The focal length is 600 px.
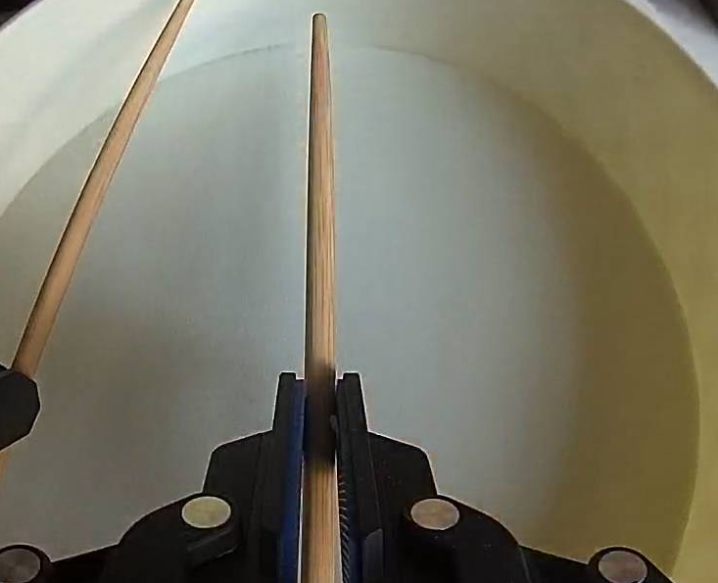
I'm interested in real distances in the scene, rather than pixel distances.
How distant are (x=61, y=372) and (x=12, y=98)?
10.3 cm

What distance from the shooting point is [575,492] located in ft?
0.457

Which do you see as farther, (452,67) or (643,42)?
(452,67)

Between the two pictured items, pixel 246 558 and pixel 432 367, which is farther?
pixel 432 367

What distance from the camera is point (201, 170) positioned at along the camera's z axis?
0.195 meters

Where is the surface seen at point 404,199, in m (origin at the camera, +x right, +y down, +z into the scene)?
(0.013, -0.027, 0.176)

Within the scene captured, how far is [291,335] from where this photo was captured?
169 mm

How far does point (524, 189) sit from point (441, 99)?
0.041 m

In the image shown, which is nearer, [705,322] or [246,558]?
[246,558]

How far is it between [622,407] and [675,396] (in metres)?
0.015

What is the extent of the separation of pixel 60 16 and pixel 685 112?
7.69 inches

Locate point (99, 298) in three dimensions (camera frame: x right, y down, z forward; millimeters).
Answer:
(-85, 3, 186)

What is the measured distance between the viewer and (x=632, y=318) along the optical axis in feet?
0.495

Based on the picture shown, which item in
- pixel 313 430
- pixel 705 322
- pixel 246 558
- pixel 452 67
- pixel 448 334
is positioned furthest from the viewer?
pixel 452 67

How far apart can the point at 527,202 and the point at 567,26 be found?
0.052 m

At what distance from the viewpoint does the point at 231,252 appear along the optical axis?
0.599 feet

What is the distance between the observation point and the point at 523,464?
14.5cm

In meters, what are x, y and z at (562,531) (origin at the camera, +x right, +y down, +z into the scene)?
(0.051, 0.060, 0.136)

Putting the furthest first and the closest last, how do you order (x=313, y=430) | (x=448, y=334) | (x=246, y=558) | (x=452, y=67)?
(x=452, y=67), (x=448, y=334), (x=313, y=430), (x=246, y=558)

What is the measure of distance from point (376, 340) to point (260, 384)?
0.035 m

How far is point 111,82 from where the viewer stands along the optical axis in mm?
207

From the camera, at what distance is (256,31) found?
200 millimetres

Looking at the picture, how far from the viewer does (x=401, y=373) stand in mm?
159
